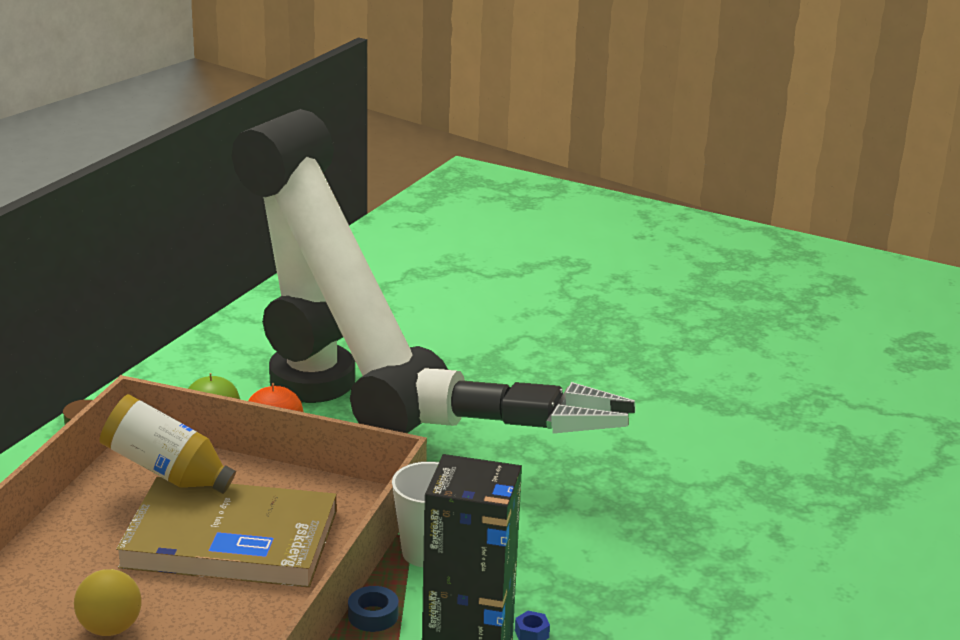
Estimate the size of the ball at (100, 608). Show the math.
Physical span ≈ 6.5 cm
Endpoints: (83, 626), (131, 578)
Apparent span = √((131 − 83)² + (626 − 578)²) = 68 px
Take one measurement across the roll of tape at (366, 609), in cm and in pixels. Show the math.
Physical span ≈ 5.1 cm
Endpoints: (348, 609), (397, 609)
Apparent span = 397 − 348 = 49 px
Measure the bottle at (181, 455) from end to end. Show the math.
Physical span ≈ 15.4 cm
Endpoints: (110, 416), (230, 483)
Apparent span = √((230 − 110)² + (483 − 416)²) = 137 px
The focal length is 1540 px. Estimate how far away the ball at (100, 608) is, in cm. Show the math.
Distance from the camera = focal length × physical span / apparent span = 1540 × 6.5 / 68 = 147.2 cm
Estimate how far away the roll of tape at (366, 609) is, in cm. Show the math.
Distance from the camera = focal length × physical span / apparent span = 1540 × 5.1 / 49 = 160.3 cm
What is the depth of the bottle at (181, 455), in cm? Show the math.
Distance from the camera = focal length × physical span / apparent span = 1540 × 15.4 / 137 = 173.1 cm
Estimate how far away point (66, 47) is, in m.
5.605
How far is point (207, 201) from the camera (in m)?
2.467
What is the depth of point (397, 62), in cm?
551.4
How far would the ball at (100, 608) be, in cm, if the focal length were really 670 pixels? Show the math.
Distance from the camera = focal length × physical span / apparent span = 670 × 6.5 / 68 = 64.0 cm
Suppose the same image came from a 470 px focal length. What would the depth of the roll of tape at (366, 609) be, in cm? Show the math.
Distance from the camera = focal length × physical span / apparent span = 470 × 5.1 / 49 = 48.9 cm
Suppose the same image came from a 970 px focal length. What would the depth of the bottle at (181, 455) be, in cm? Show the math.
Distance from the camera = focal length × physical span / apparent span = 970 × 15.4 / 137 = 109.0 cm
